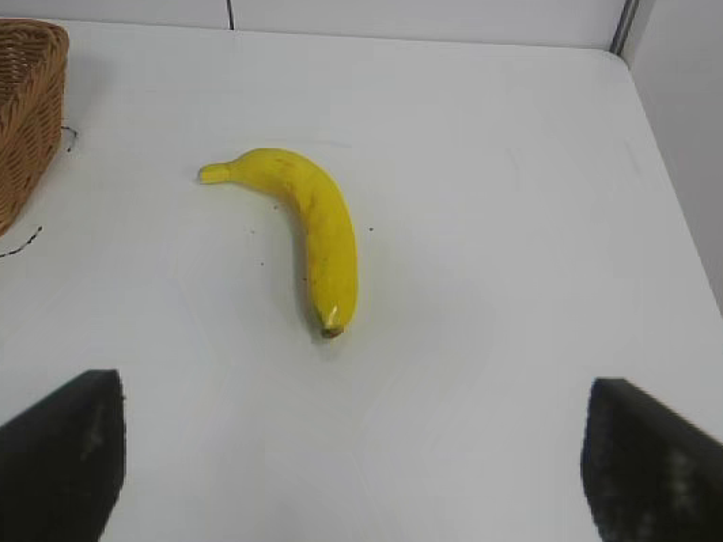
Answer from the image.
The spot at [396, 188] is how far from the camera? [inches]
~21.2 inches
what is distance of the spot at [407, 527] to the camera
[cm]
~36.2 centimetres
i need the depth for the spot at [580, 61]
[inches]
~26.2 inches
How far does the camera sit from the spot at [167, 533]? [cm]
~36.0 centimetres
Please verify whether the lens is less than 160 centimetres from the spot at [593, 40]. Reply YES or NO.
YES
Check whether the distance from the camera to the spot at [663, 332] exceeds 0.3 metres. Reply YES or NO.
YES
